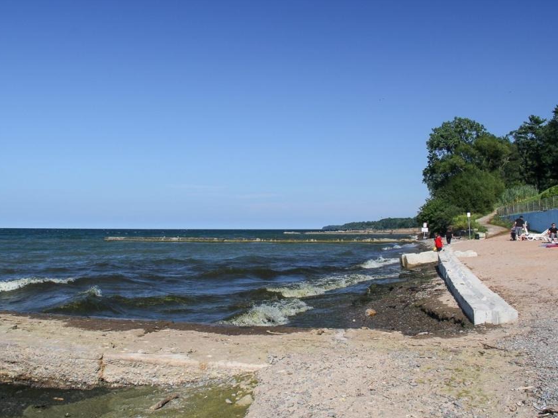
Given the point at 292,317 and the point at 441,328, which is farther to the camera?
the point at 292,317

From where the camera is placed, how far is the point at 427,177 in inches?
3092

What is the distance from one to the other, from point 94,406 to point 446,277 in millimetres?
10514

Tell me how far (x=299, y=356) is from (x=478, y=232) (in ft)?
116

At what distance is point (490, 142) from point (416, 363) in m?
72.3

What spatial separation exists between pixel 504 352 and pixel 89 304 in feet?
34.0

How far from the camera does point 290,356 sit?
666 cm

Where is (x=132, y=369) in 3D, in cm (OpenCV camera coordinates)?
(-195, 214, 671)

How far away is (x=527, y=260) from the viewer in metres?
16.5

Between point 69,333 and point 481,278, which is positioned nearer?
point 69,333

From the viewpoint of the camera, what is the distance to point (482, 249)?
24.4 meters

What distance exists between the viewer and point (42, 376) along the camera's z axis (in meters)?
6.96

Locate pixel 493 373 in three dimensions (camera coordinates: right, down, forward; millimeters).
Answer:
(2304, 1769, 5475)

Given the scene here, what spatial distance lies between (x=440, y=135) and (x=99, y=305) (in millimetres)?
70940

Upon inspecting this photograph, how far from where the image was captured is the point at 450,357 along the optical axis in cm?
616

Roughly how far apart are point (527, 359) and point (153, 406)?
4.28m

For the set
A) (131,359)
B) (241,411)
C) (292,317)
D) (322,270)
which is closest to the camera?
(241,411)

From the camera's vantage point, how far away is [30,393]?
6638mm

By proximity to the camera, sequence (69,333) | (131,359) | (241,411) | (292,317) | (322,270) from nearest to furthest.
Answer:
(241,411) < (131,359) < (69,333) < (292,317) < (322,270)

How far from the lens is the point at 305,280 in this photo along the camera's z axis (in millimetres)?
20475

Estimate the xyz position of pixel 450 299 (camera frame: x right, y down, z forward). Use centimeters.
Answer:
(374, 197, 1111)

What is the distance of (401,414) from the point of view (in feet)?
15.0

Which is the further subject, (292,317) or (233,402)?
(292,317)
